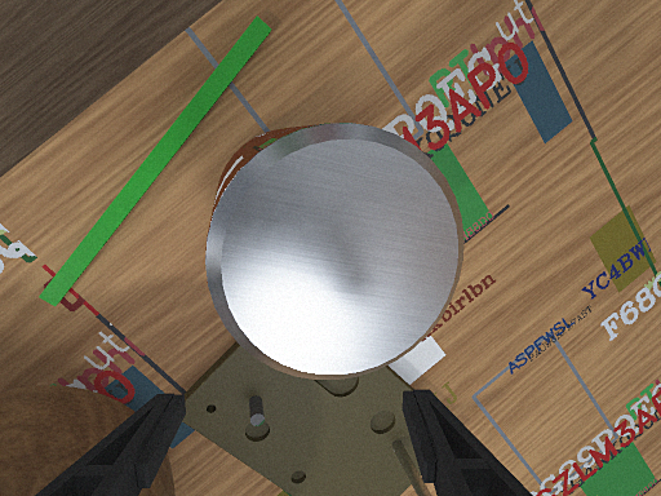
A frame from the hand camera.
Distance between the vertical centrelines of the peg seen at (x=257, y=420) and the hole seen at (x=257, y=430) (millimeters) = 18 millimetres
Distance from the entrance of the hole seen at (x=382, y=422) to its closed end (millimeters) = 3 millimetres
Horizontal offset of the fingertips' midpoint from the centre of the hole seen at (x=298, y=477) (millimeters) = 135 millimetres
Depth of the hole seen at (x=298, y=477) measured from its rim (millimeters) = 4 millimetres
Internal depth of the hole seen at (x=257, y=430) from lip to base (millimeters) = 4 millimetres
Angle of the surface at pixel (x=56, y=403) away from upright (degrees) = 9°
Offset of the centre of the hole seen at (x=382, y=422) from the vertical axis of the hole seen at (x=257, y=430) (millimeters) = 72 millimetres
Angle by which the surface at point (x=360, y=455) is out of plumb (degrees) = 90°
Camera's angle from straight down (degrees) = 19°
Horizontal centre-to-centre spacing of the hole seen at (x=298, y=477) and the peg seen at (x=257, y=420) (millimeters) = 57 millimetres
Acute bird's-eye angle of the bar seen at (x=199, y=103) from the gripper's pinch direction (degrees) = 49°
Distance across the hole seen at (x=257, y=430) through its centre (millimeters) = 13 millimetres
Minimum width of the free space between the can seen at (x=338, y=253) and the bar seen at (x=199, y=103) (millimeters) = 20 millimetres
